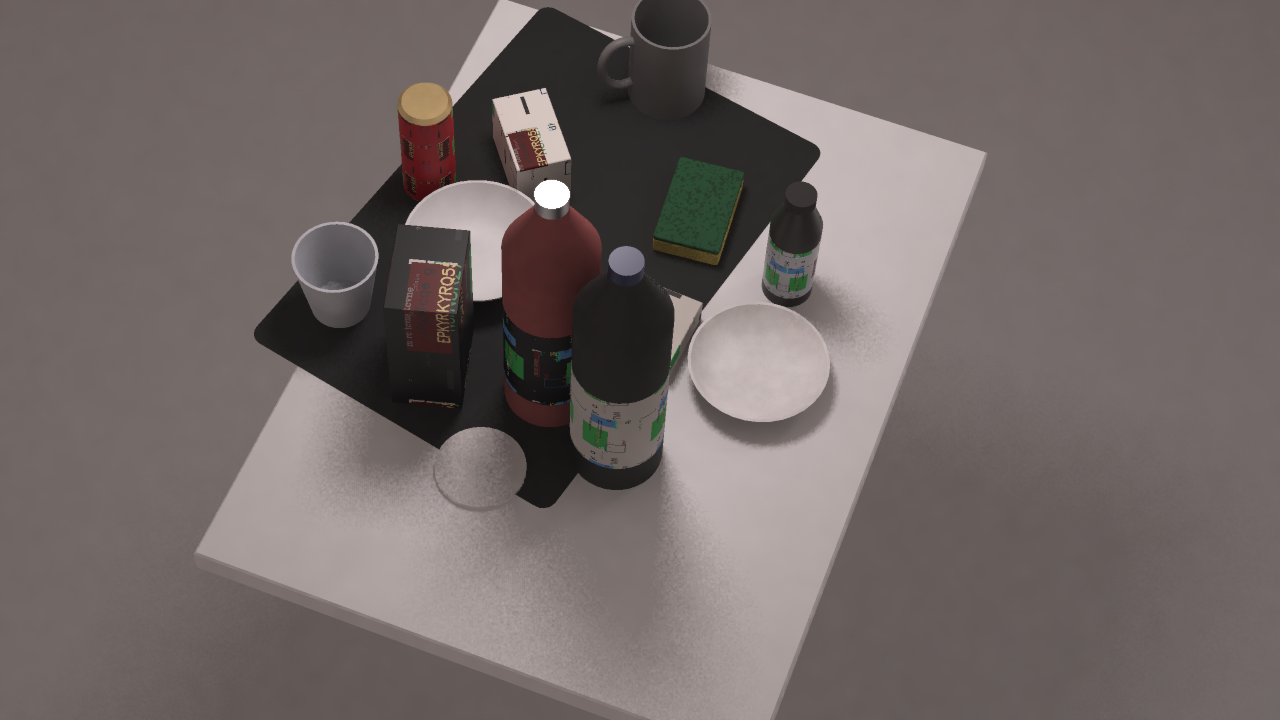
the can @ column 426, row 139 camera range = 2.26 metres
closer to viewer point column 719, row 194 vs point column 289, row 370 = point column 719, row 194
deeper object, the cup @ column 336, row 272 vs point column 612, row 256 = the cup @ column 336, row 272
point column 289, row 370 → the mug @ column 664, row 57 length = 0.94 metres
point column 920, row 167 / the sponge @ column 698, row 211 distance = 0.25 metres
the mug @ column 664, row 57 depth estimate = 2.33 metres
